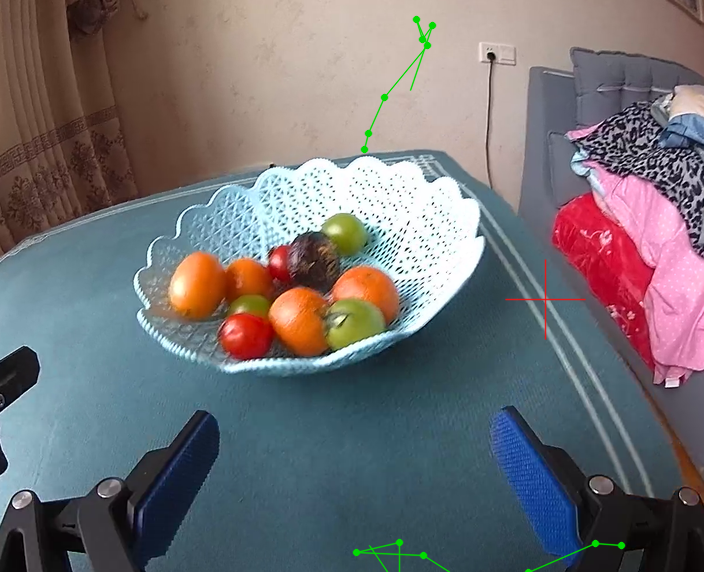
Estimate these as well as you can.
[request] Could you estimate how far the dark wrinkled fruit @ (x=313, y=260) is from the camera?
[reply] 8.7 inches
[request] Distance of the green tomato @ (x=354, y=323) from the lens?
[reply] 6.3 inches
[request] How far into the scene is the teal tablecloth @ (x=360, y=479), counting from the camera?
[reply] 5.6 inches
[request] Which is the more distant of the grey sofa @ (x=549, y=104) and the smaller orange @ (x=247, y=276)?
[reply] the grey sofa
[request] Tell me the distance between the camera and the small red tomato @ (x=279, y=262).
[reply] 9.2 inches
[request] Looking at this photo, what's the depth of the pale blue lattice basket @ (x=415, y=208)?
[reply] 10.2 inches
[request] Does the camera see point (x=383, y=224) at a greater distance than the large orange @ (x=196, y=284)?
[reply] yes
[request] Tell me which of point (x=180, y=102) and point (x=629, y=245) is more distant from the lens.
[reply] point (x=180, y=102)
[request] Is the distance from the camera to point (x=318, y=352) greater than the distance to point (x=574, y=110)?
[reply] no
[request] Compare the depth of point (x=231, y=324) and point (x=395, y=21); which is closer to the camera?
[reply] point (x=231, y=324)
